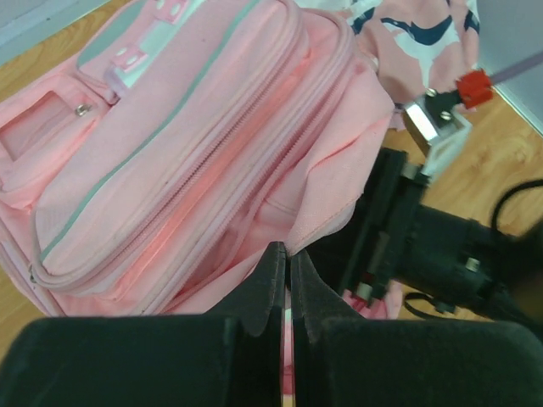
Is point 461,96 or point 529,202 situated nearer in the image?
point 461,96

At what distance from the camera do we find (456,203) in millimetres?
485

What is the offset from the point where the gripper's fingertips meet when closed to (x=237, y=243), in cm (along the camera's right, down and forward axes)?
(-2.2, -0.2, 1.9)

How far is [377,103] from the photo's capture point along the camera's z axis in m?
0.165

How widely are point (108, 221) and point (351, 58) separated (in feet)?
0.448

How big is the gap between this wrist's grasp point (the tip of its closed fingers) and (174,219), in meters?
0.054

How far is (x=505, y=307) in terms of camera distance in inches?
8.01

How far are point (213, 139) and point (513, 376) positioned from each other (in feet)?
0.493

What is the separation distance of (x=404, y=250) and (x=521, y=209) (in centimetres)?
38.4

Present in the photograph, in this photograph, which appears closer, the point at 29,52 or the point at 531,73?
the point at 29,52

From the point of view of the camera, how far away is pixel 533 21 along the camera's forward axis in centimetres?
50.1

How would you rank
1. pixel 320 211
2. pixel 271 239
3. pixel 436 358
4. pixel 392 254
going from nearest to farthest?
1. pixel 436 358
2. pixel 320 211
3. pixel 271 239
4. pixel 392 254

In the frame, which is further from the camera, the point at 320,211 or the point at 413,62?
the point at 413,62

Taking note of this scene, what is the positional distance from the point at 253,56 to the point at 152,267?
10.8cm

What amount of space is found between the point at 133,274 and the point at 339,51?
0.461 ft

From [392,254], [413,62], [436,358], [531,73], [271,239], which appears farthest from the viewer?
[531,73]

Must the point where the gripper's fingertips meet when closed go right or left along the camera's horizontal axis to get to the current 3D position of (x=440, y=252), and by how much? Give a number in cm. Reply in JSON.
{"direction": "right", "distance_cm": 9.6}

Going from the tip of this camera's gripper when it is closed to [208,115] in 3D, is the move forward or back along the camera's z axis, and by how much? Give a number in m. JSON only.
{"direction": "forward", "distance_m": 0.022}

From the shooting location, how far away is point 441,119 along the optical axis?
244mm

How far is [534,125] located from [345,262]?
0.529m

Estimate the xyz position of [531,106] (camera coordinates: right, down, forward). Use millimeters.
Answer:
(432, -161, 583)

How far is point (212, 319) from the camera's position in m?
0.036

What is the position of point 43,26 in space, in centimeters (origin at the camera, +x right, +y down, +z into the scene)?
(-29.4, -22.8, 48.5)

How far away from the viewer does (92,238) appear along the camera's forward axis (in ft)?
0.522

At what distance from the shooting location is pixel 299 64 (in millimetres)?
180

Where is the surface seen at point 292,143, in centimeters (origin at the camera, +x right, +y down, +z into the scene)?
(1.0, -2.7, 16.9)

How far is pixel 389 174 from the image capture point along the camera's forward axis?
0.696ft
